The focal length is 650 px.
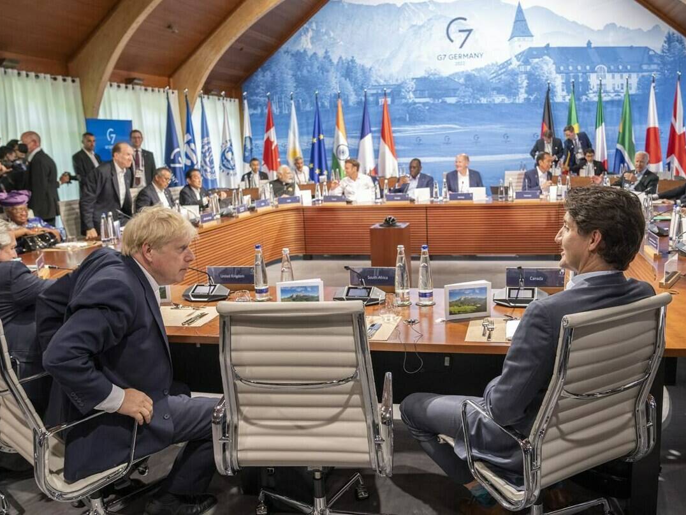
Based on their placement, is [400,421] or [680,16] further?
[680,16]

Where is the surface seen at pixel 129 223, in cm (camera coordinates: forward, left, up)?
(210, 69, 11)

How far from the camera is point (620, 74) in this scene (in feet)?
35.4

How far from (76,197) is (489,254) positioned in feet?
17.9

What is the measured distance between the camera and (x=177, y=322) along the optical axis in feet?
8.99

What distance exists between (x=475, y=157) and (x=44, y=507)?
32.9ft

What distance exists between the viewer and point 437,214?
276 inches

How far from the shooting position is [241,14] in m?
9.99

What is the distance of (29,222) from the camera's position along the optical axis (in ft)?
17.1

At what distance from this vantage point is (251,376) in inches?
71.5

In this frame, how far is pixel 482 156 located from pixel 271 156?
3.74 metres

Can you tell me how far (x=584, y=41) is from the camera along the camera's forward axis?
10774 millimetres

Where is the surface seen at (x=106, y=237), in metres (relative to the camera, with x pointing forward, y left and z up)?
(4.72, 1.71, 0.14)

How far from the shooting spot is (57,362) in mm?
1797

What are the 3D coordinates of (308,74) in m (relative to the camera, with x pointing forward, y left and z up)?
(11.94, 0.62, 3.33)

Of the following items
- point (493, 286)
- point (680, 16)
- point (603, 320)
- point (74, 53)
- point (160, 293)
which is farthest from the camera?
point (680, 16)

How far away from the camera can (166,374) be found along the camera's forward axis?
209 cm

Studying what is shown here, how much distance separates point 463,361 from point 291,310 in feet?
4.64

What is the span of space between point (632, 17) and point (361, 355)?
10.8 metres

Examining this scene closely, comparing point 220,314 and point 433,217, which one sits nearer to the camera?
point 220,314

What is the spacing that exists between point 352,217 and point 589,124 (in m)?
5.79

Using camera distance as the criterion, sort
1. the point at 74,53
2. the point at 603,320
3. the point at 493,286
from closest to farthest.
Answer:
the point at 603,320
the point at 493,286
the point at 74,53

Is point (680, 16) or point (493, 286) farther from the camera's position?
point (680, 16)
